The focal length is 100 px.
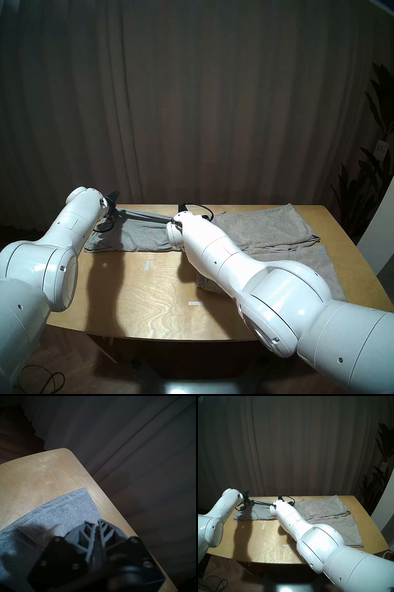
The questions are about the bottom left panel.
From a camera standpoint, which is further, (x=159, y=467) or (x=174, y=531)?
(x=174, y=531)

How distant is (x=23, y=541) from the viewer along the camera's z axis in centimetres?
11.7

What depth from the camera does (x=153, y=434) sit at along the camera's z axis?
52.4 centimetres

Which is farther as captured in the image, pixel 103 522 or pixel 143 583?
pixel 103 522

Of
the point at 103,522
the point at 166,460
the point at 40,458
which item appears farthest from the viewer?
the point at 166,460

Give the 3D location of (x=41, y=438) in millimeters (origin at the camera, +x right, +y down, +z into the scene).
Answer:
(-718, -703, 1100)

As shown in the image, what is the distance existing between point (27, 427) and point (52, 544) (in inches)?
64.83

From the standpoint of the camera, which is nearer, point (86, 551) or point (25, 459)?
point (86, 551)

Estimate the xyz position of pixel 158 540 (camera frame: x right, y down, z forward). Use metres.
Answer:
(0.590, 0.452, 0.859)

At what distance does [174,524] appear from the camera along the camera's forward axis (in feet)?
2.305

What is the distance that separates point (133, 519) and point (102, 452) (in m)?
0.670

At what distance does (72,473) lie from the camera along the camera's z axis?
229 millimetres

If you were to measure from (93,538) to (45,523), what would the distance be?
3.87 inches

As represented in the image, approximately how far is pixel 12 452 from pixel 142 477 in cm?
128.5

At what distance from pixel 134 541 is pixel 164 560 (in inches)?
51.87

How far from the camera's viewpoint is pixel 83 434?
30.33 inches

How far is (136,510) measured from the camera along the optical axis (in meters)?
0.847

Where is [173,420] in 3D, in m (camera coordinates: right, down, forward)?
(0.429, -0.421, 0.425)

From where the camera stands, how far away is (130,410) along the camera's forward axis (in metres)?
0.515

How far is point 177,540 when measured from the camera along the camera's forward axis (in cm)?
73.8

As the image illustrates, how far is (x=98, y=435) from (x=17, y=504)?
0.750 m

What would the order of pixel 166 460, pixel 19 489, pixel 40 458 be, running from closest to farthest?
pixel 19 489
pixel 40 458
pixel 166 460

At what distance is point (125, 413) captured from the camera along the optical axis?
541 mm
